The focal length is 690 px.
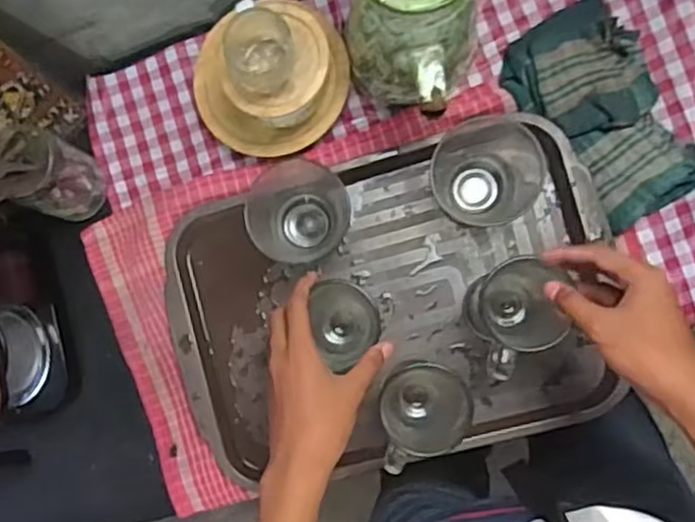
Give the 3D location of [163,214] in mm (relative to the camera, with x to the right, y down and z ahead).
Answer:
(-199, -50, 729)

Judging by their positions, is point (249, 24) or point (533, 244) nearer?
point (249, 24)

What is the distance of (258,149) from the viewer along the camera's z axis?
2.311ft

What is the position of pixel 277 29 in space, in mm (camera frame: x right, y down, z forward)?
(-63, -201, 618)

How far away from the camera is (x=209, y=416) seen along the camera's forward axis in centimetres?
69.7

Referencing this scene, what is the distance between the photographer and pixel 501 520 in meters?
0.545

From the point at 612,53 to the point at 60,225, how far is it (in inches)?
22.82

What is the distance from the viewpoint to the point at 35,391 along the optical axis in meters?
0.670

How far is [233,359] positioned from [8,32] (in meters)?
0.378

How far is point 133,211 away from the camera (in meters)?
0.737

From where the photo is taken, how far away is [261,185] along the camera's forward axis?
2.026 feet

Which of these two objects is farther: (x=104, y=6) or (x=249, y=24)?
(x=104, y=6)

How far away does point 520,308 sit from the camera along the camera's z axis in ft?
2.130

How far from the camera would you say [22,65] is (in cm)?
64.5

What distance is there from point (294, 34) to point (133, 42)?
0.757 feet

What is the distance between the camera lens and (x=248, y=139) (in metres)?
0.699

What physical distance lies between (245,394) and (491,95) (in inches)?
15.48

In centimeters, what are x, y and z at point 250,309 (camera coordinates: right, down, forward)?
(-10.3, 5.1, 71.9)

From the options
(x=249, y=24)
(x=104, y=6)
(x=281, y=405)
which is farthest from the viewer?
(x=104, y=6)

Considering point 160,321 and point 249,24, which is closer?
point 249,24

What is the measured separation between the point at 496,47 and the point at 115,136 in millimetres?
409

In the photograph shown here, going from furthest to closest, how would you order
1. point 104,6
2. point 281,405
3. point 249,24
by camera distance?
point 104,6 > point 249,24 > point 281,405

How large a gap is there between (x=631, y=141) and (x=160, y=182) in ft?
1.554
